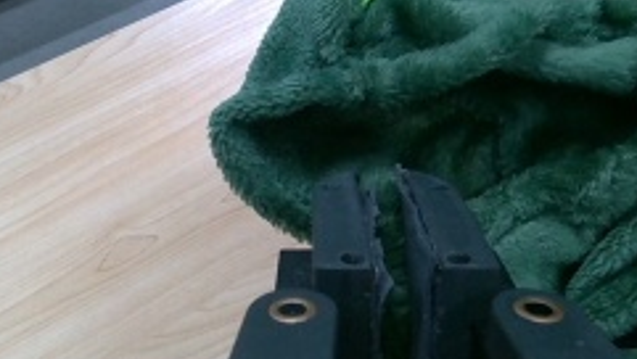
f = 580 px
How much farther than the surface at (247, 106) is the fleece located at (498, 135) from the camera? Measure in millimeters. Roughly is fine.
24 mm
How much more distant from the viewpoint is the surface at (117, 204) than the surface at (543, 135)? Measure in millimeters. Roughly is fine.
166 mm
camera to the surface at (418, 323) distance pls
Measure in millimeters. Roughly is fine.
85 mm
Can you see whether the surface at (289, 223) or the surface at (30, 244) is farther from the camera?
the surface at (30, 244)
